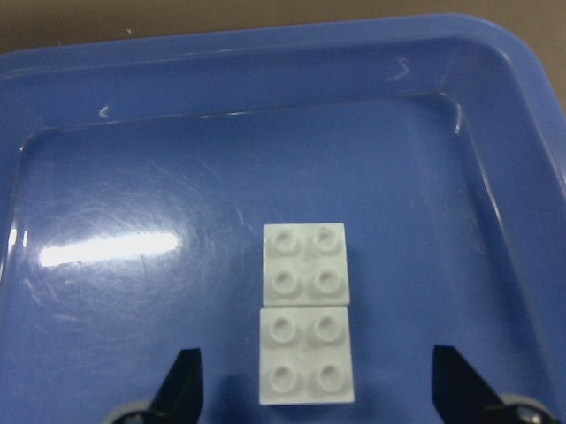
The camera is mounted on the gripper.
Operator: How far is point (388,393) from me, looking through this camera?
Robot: 15.5 centimetres
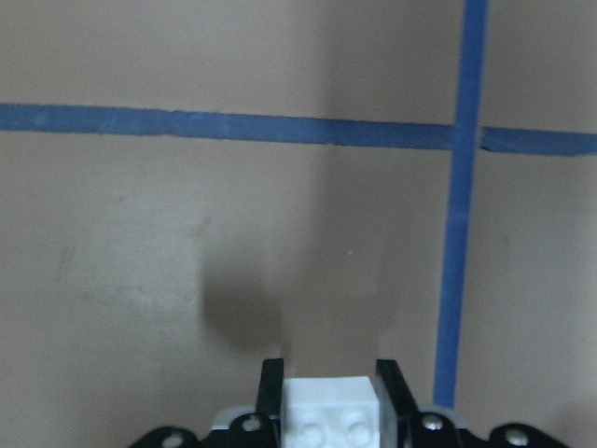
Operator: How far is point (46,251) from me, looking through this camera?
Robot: 17.6 centimetres
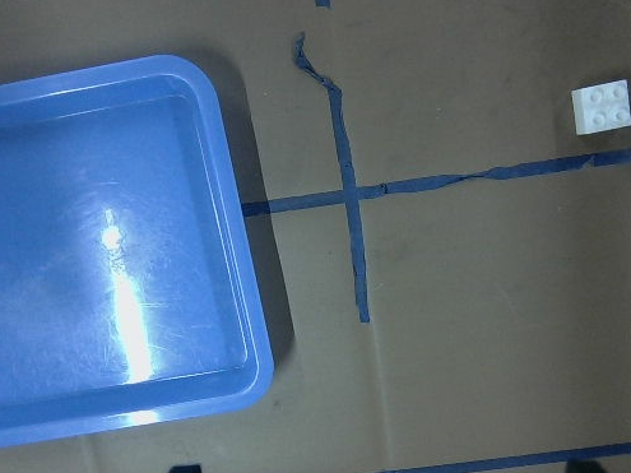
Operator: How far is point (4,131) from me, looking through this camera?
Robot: 45.4 centimetres
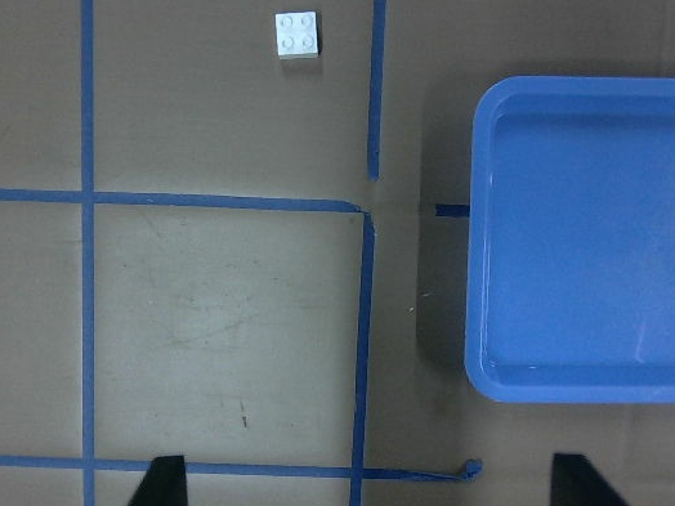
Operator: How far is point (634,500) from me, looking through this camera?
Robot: 55.3 centimetres
